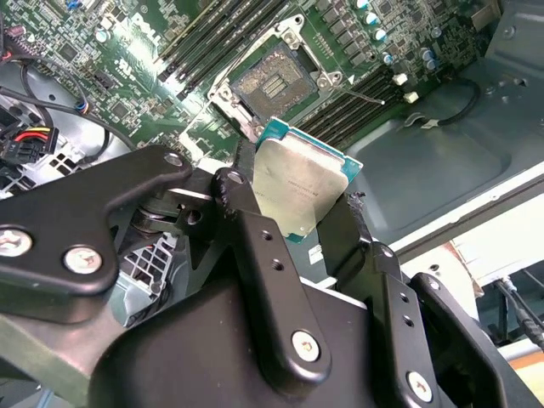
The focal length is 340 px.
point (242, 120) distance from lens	0.302 metres.
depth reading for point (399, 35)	0.271 metres.
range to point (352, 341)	0.079 metres.
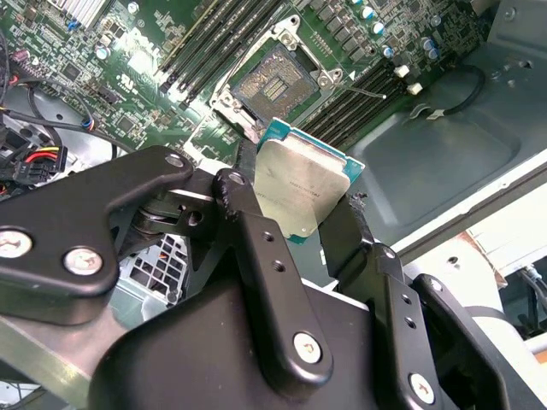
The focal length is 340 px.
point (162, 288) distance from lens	0.340 metres.
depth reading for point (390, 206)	0.239 metres.
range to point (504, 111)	0.215 metres.
